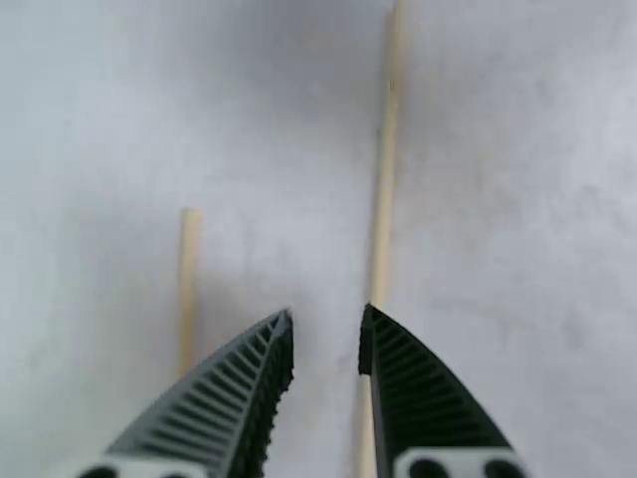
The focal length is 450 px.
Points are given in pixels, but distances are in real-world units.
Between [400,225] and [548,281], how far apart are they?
0.050 meters

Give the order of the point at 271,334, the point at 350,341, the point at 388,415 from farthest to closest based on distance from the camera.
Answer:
the point at 350,341
the point at 271,334
the point at 388,415

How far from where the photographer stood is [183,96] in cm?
17.4

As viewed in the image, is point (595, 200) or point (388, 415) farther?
point (595, 200)

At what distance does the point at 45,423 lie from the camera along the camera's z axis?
17.3 centimetres

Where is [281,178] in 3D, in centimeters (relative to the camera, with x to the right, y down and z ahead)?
(-1.0, -2.0, 16.4)

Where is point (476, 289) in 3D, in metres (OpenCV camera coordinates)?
(0.055, 0.018, 0.150)

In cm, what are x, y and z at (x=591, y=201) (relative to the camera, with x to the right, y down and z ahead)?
(9.1, -1.0, 14.6)

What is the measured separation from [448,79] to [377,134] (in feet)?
0.099

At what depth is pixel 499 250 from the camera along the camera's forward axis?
0.490 feet

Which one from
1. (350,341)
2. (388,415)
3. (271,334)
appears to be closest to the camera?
(388,415)

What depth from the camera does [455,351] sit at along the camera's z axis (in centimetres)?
14.9

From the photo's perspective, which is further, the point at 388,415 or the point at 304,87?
the point at 304,87

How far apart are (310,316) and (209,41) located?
110 mm

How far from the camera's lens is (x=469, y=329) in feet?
0.490

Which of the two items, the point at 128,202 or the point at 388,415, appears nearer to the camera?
the point at 388,415

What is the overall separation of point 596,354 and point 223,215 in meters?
0.132

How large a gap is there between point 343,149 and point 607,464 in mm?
132

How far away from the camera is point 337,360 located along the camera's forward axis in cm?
15.5

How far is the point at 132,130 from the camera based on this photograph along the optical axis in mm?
177

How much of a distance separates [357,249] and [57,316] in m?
0.118

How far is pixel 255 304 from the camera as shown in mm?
162

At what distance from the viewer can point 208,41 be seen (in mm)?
174
